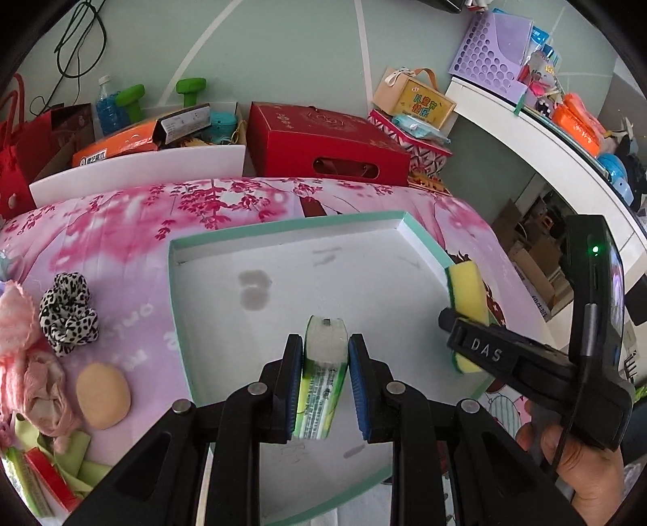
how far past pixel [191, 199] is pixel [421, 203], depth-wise roughly 142 millimetres
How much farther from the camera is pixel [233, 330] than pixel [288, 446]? roughly 45 millimetres
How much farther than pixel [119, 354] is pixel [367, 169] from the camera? roughly 340 millimetres
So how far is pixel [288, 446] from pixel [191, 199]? roughly 286 millimetres
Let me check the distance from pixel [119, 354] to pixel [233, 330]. roughly 104 millimetres
